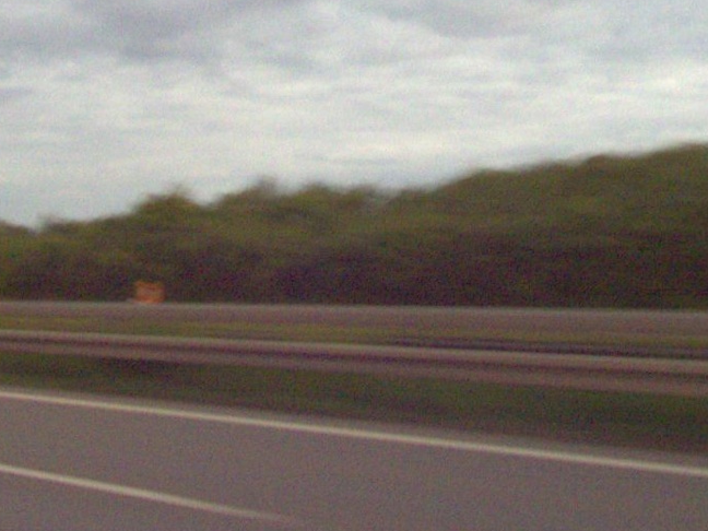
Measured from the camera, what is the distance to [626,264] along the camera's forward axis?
135 feet

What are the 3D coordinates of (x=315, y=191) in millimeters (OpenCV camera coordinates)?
(-2198, -3888, 59112)

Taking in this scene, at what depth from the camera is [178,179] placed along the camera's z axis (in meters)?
58.6

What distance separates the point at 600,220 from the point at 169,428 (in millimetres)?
33948

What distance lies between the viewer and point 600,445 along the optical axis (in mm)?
10083

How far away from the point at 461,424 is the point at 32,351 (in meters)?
7.68

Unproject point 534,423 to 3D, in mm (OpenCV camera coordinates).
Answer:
(1791, 1536, 11028)

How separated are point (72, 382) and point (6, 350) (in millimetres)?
1635

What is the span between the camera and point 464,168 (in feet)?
183

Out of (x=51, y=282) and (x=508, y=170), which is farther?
(x=51, y=282)

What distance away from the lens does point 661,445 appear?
391 inches

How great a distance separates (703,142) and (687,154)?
2.47 ft

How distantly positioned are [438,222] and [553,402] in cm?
3515

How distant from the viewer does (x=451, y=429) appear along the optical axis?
11.1 m

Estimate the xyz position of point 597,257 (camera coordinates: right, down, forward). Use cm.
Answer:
(910, -28, 4183)

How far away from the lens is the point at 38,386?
15.6 meters

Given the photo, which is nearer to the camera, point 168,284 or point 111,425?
point 111,425

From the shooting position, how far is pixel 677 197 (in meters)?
41.6

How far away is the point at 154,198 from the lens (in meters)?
59.4

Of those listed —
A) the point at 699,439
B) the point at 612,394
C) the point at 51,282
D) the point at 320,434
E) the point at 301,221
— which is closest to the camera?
the point at 699,439

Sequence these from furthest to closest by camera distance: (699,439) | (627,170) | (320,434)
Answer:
(627,170)
(320,434)
(699,439)

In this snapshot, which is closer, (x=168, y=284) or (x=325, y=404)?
(x=325, y=404)

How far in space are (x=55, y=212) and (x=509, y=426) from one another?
2404 inches
